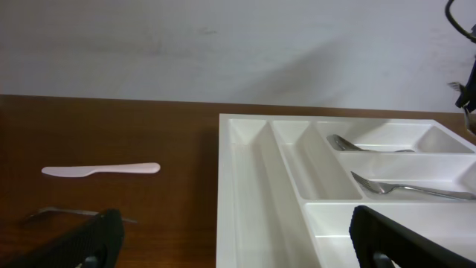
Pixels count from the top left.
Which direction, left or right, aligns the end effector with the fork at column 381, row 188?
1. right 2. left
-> 1
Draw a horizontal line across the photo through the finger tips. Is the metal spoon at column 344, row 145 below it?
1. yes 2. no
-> 2
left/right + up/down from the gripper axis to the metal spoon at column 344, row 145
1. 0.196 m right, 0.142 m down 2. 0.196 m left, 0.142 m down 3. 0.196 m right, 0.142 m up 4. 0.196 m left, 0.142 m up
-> 1
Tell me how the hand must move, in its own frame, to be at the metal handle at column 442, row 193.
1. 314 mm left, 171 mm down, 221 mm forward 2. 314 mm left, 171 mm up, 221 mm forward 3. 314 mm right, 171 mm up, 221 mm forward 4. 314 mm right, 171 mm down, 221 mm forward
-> 4
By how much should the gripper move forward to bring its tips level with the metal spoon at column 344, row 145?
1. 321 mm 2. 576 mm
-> 1
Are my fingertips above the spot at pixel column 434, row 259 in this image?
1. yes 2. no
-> 1
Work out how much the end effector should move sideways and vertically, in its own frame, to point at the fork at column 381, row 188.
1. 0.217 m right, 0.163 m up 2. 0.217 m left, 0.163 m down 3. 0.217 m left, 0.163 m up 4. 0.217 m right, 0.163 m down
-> 4
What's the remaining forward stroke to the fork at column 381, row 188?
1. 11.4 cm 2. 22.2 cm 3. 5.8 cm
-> 2
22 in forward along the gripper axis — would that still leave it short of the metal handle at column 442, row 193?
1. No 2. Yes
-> 1
